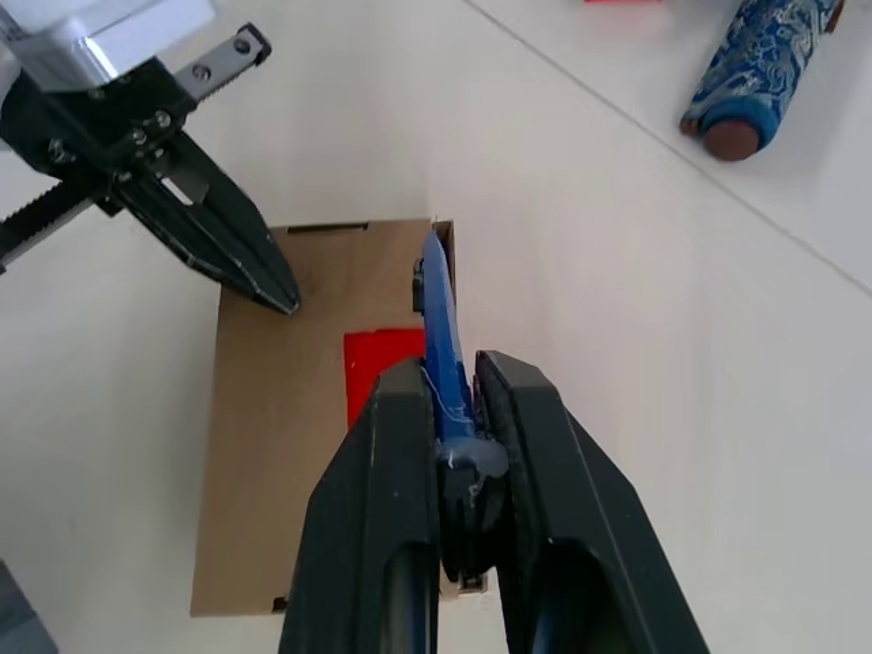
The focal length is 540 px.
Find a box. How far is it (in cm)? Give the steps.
Location: (279, 412)
Opposite edges: (195, 567), (366, 223)
Apparent size = sqrt((366 - 195)**2 + (567 - 223)**2) = 384 px
Physical size ~ 14.5 cm
Distance = focal length * physical size / apparent size = 540 * 14.5 / 384 = 20.4 cm
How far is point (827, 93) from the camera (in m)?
0.329
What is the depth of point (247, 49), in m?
0.195
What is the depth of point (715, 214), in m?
0.300
